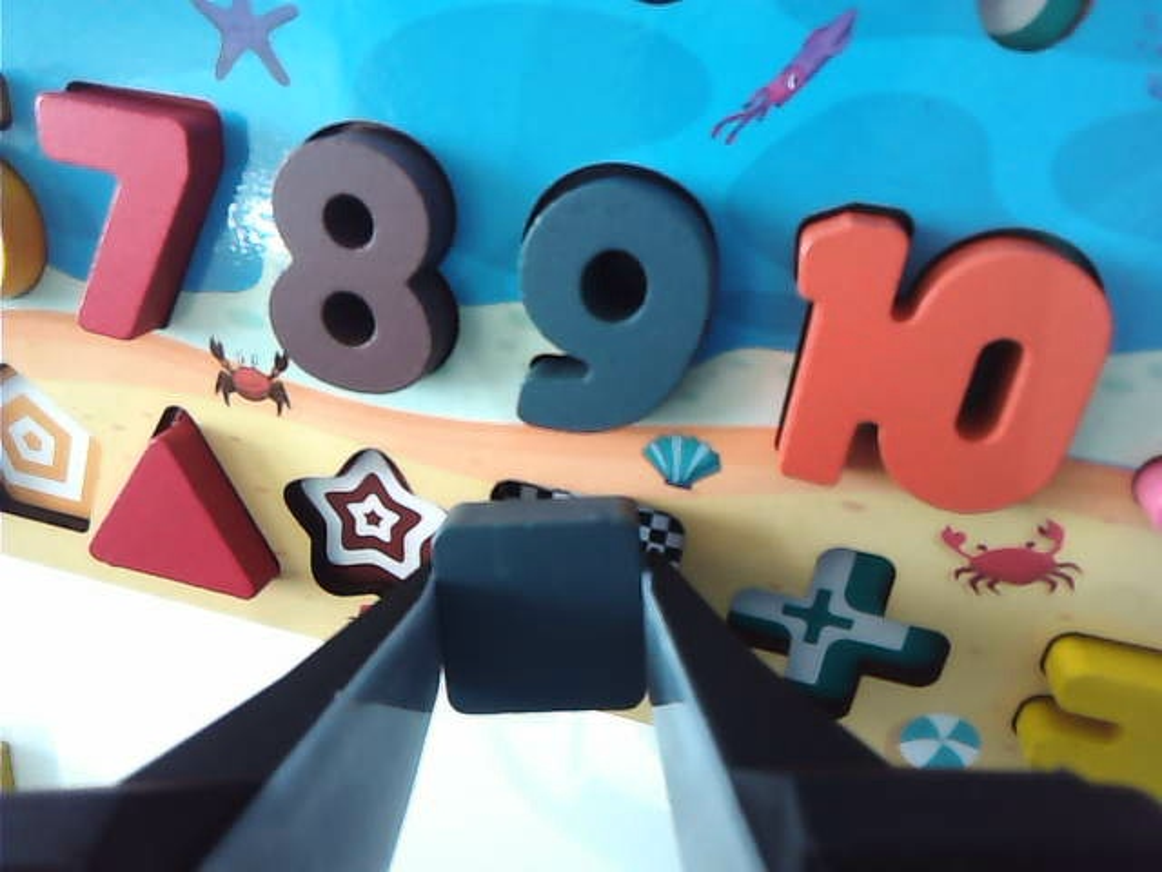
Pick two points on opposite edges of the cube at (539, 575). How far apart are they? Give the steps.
True size ≈ 3.3 cm
Edges: (536, 494), (544, 710)
Apparent size = sqrt((544 - 536)^2 + (710 - 494)^2) = 216 px
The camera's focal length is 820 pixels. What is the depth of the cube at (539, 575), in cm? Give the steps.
Distance from the camera = focal length * true size / apparent size = 820 * 3.3 / 216 = 12.5 cm
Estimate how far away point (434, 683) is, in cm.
12.7
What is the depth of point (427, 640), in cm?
12.2
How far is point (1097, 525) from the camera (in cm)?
12.2
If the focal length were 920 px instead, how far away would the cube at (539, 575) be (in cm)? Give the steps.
Distance from the camera = focal length * true size / apparent size = 920 * 3.3 / 216 = 14.1 cm
